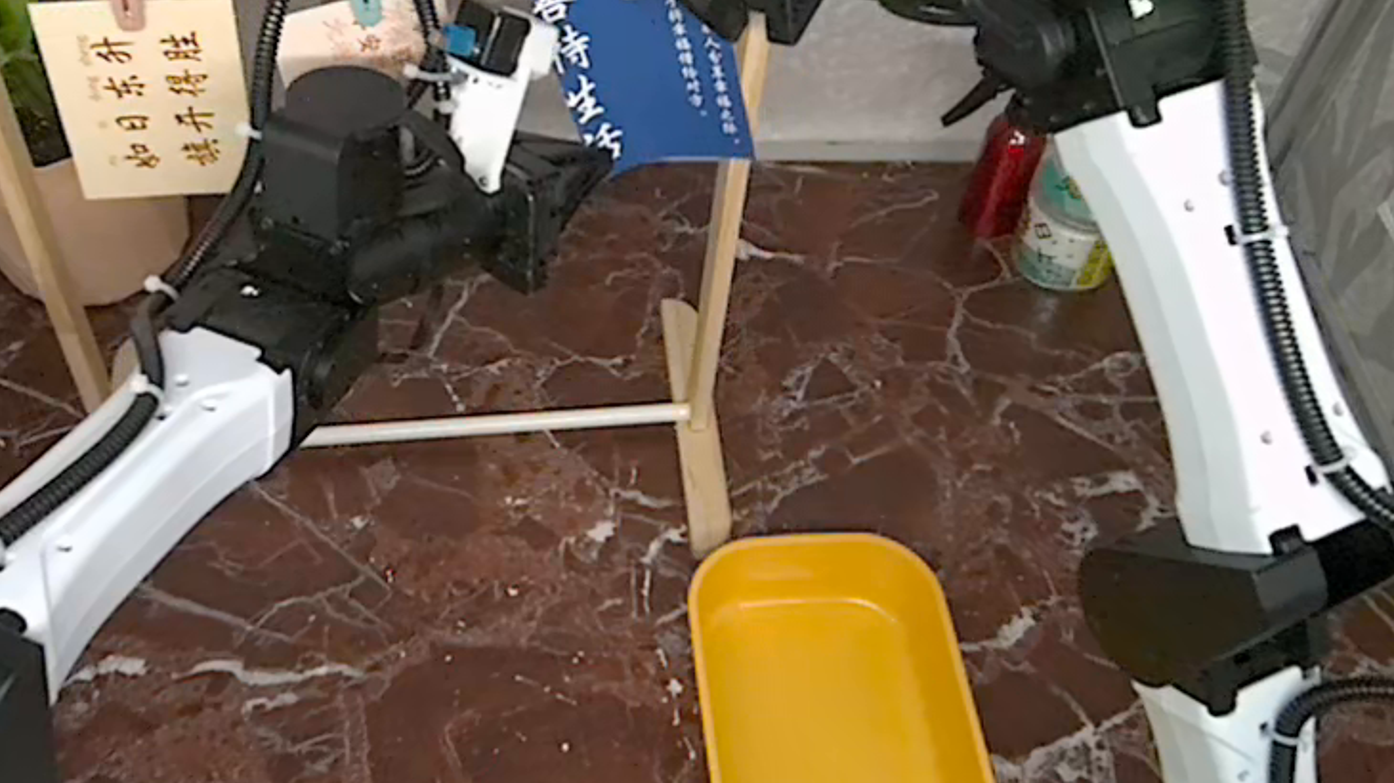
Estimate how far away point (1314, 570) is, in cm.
52.8
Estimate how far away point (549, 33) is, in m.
0.723
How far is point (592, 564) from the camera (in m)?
0.979
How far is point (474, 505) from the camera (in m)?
1.014
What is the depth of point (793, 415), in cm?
106.0
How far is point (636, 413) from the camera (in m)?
1.062
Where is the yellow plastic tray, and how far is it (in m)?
(841, 640), 0.945 m
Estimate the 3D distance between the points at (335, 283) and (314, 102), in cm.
8.5
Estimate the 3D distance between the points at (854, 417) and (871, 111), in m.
0.318
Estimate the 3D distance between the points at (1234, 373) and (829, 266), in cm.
62.2
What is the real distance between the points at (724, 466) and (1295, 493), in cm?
51.0
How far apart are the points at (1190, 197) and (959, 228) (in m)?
0.665
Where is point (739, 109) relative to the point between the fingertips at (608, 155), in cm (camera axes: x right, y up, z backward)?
7.1, 2.2, 3.6
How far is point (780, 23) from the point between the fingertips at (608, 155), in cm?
18.7
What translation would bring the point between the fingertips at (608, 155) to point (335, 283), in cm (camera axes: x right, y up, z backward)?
-13.6, -7.3, 14.8
